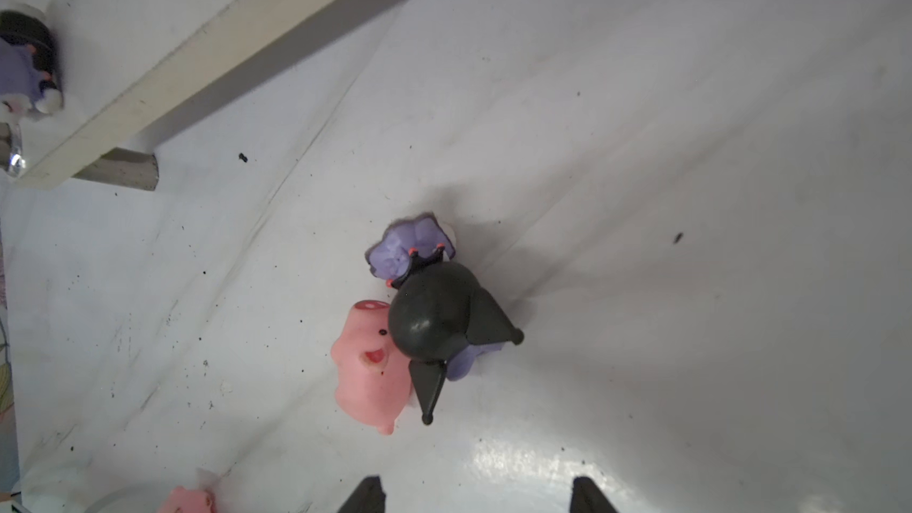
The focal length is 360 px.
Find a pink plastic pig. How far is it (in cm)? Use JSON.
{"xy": [374, 387], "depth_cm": 13.6}
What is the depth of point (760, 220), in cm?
10.0
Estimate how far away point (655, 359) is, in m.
0.114
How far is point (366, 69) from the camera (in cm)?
16.4
